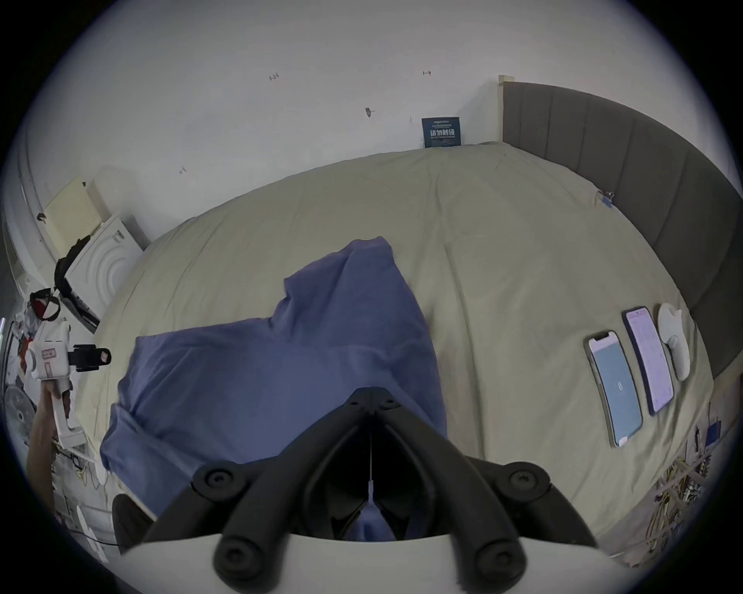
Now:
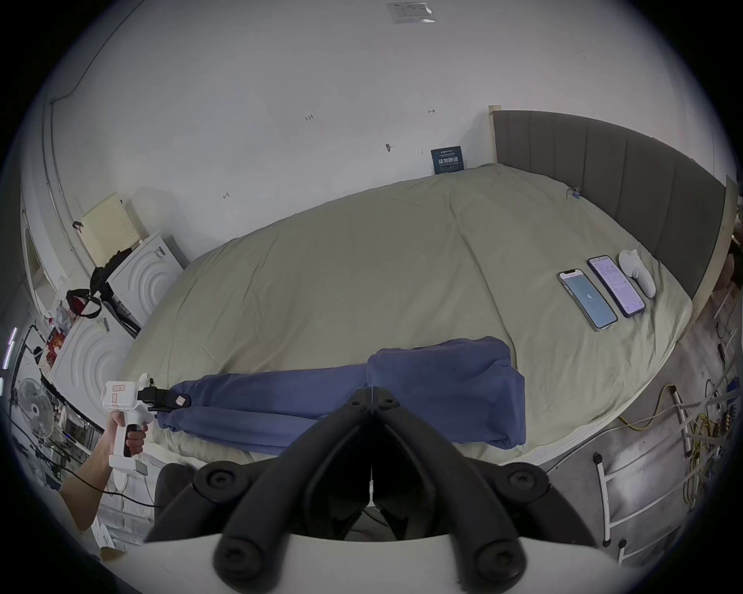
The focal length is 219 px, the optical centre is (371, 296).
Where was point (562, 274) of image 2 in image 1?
[592, 341]
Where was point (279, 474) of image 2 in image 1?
on the gripper
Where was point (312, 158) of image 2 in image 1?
[275, 124]
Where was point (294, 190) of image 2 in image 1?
[254, 162]
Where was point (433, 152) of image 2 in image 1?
[424, 121]
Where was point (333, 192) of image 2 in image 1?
[299, 164]
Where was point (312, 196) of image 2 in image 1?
[275, 169]
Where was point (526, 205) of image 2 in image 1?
[543, 205]
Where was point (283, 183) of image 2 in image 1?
[242, 154]
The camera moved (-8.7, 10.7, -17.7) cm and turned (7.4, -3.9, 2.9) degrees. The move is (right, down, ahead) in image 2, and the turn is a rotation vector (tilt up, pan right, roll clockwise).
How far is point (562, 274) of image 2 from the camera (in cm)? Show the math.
In image 1: (592, 341)
Lens distortion: too large to triangulate
Estimated depth ≈ 33.2 cm
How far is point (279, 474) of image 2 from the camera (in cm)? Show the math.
In image 1: it moves with the camera, so can't triangulate
Estimated depth ≈ 4.5 cm
